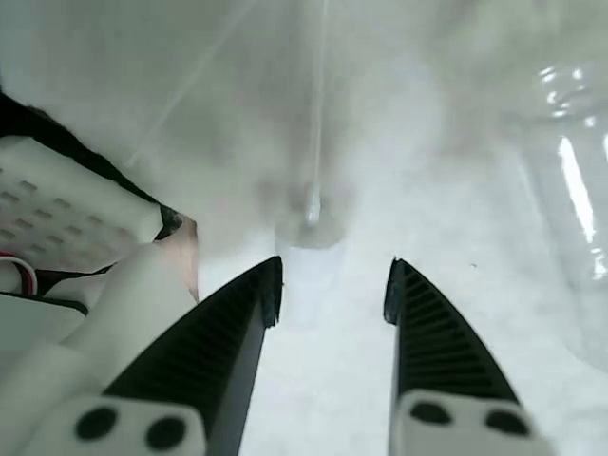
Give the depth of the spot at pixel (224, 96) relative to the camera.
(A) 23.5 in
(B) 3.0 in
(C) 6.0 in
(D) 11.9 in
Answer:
C
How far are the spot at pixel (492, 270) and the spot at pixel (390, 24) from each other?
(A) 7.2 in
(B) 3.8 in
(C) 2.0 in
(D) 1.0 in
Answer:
B
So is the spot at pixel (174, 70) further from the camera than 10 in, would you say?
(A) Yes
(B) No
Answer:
B
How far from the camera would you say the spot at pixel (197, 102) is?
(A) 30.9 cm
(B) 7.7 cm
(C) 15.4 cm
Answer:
C
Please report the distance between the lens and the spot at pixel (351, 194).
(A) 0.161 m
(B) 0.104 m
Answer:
A
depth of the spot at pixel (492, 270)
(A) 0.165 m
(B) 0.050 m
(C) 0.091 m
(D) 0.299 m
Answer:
A
